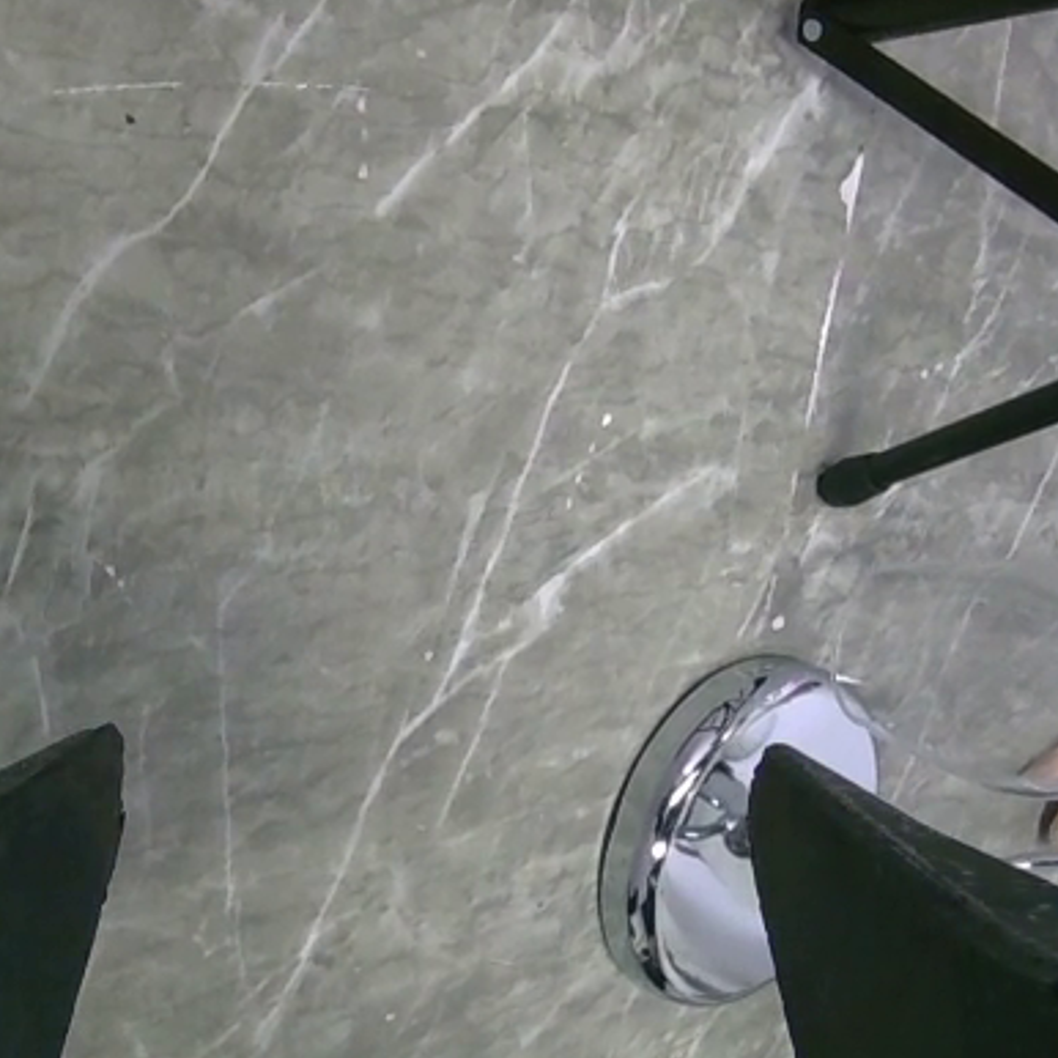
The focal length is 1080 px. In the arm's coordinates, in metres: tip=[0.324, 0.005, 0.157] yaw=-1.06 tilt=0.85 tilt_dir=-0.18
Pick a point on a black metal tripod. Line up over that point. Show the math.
Black metal tripod: at (867, 9)
Where the gripper would land: (110, 577)
Error right in the picture ≈ 0.223 m
Error up in the picture ≈ 0.154 m
Picture right, in the arm's axes = (cos(yaw), sin(yaw)) = (cos(-1.06), sin(-1.06)) = (0.489, -0.872)
Picture up, in the arm's axes = (-sin(yaw), cos(yaw)) = (0.872, 0.489)
Move = error right × picture right + error up × picture up = 0.223 × (0.489, -0.872) + 0.154 × (0.872, 0.489) = (0.243, -0.119) m
New position = tip + move = (0.324, 0.005) + (0.243, -0.119) = (0.567, -0.114) m
Distance to move = √(0.243² + (-0.119)²) = 0.271 m
Already lined up (within 0.02 m)? 0.271 ≥ 0.02, so no
